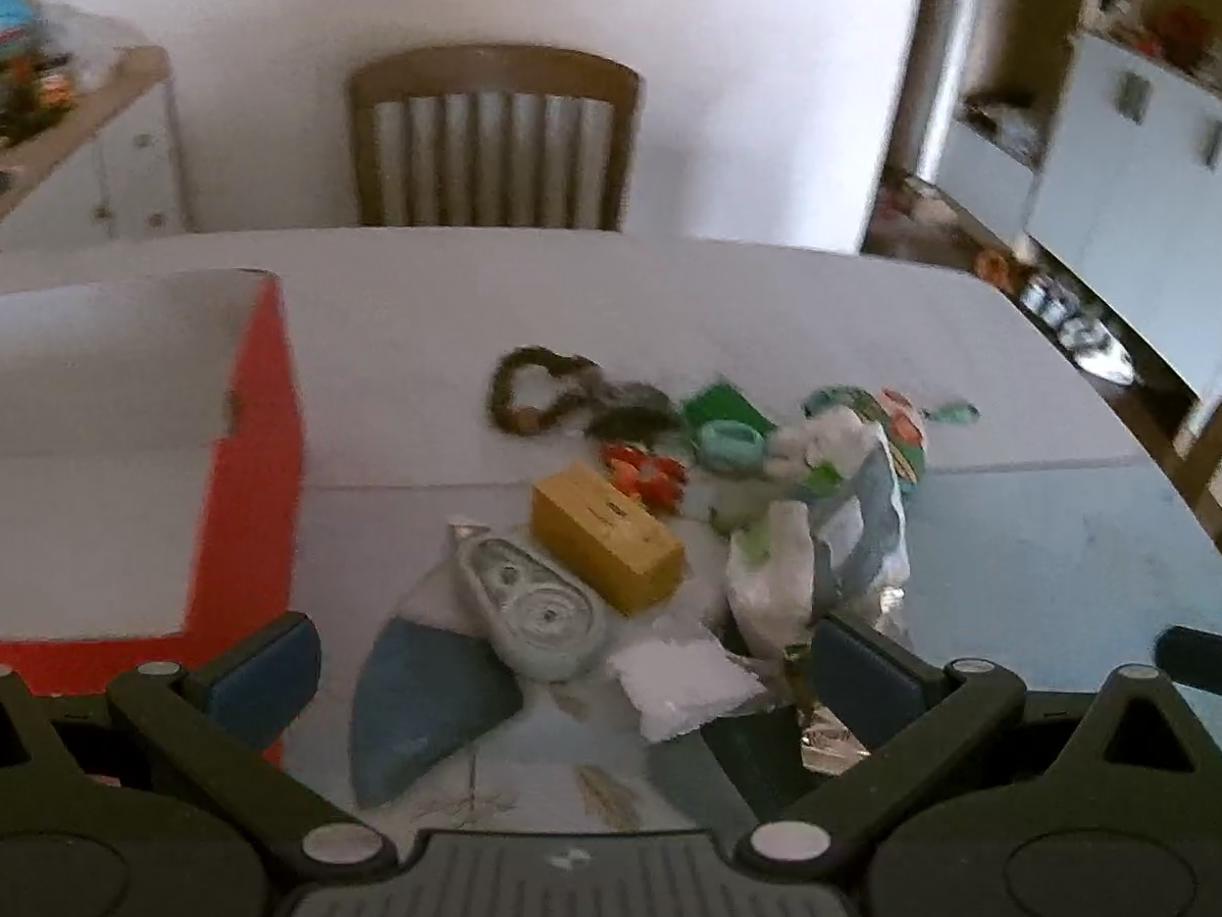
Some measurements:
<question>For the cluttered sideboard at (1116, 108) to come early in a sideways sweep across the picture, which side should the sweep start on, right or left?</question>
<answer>Right.</answer>
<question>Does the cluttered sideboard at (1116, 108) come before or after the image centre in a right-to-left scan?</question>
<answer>Before.</answer>
